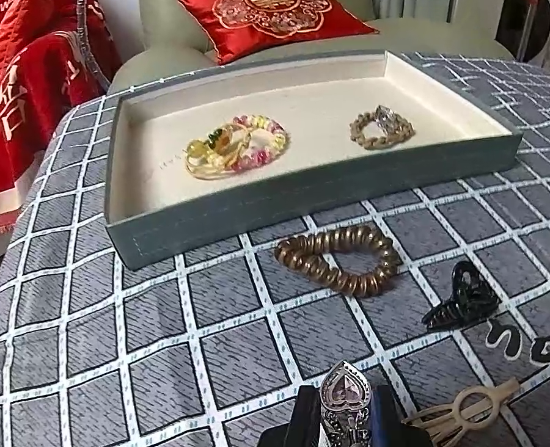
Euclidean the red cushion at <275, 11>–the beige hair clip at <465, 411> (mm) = 976
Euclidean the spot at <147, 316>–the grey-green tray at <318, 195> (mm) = 117
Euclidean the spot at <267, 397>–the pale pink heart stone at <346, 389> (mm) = 40
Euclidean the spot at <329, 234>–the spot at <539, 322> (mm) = 123
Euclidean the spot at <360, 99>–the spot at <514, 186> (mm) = 171
